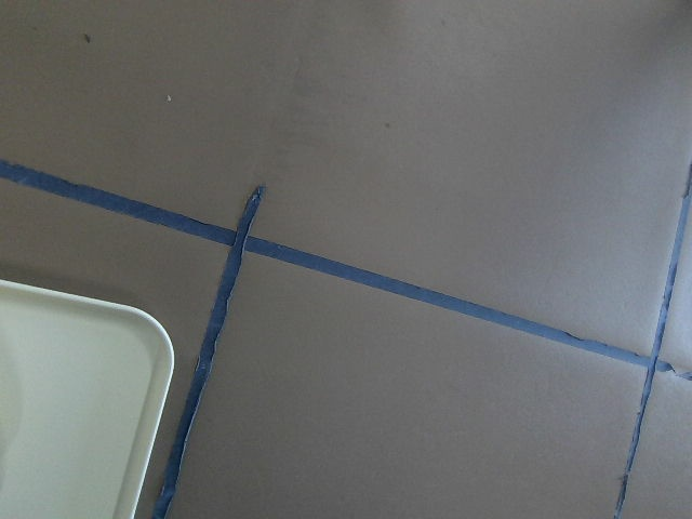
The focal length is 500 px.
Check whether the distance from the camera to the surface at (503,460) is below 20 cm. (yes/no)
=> no
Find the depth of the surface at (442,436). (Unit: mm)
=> 388 mm
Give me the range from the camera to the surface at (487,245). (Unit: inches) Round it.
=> 16 in
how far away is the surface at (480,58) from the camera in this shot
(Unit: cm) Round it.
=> 39 cm
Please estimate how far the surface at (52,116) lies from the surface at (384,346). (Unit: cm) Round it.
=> 26 cm
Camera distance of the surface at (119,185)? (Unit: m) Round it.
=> 0.30 m
